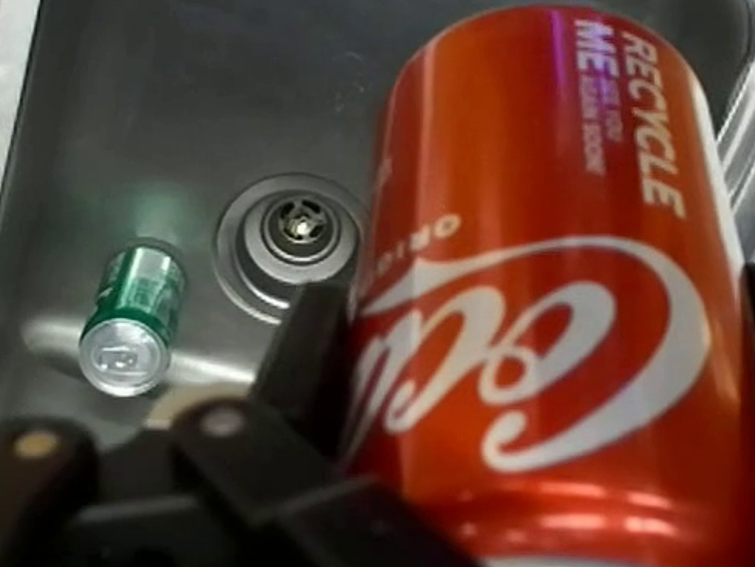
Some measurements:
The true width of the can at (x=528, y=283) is 5.1 cm.
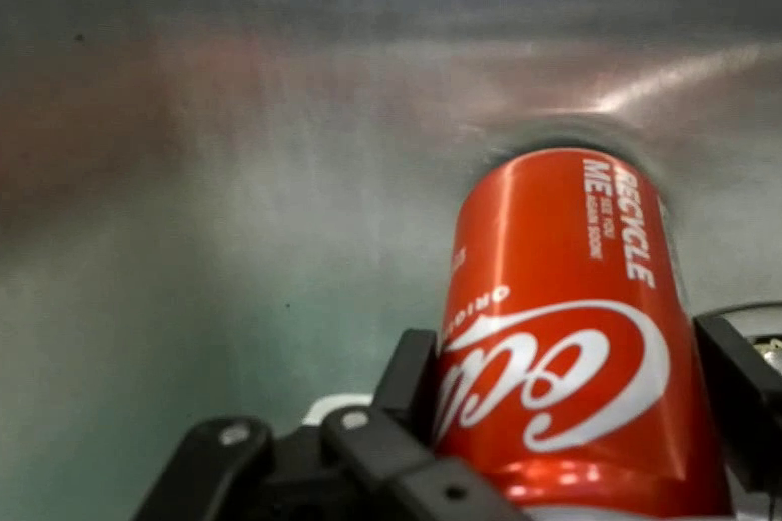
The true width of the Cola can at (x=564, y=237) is 5.1 cm.
